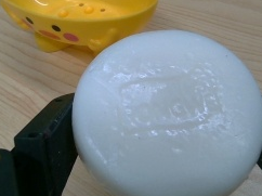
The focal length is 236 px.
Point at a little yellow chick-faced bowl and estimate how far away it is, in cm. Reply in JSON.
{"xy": [76, 2], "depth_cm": 19.7}
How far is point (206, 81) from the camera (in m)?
0.074
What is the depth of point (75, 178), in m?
0.146
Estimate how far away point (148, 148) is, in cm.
6.7
